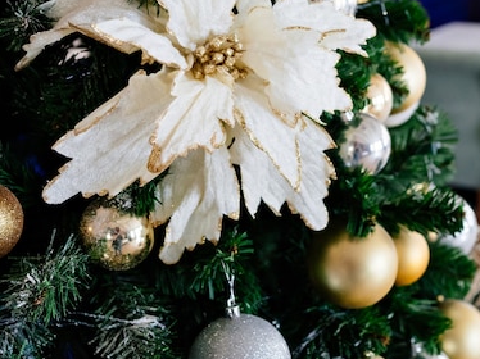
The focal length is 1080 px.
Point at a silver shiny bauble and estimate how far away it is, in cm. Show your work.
Location: (116, 235)
Edges: (84, 213), (145, 257)
Span in pixels = √((145 − 84)² + (257 − 213)²) = 75 px
Physical span ≈ 5.8 cm
Depth = focal length × physical span / span in pixels = 1080 × 5.8 / 75 = 83.5 cm
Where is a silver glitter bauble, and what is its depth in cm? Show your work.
Location: (365, 142)
Edges: (354, 113), (375, 173)
Span in pixels = √((375 − 354)² + (173 − 113)²) = 64 px
Physical span ≈ 5.6 cm
Depth = focal length × physical span / span in pixels = 1080 × 5.6 / 64 = 94.5 cm
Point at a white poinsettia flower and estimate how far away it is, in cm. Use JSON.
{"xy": [207, 77], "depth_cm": 79.3}
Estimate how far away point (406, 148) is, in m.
1.086
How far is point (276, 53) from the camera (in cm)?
80.2
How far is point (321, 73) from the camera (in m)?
0.794
